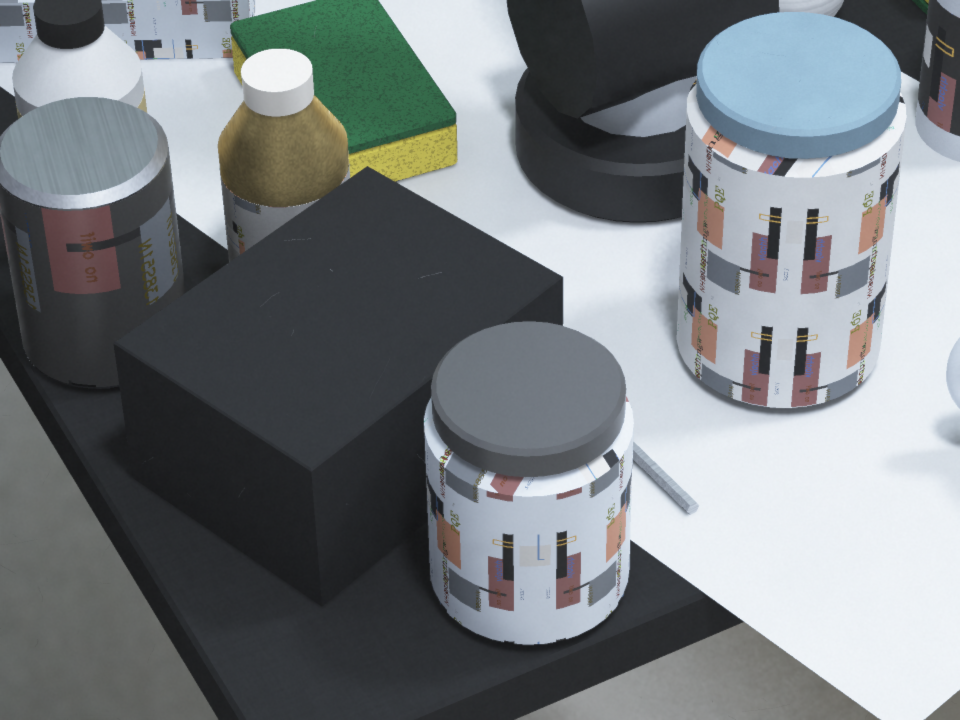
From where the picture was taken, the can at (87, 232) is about 116.0 centimeters away.
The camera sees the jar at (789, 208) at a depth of 112.7 centimeters.
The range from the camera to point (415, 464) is 113.5 centimeters.
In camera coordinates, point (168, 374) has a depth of 111.7 centimeters.
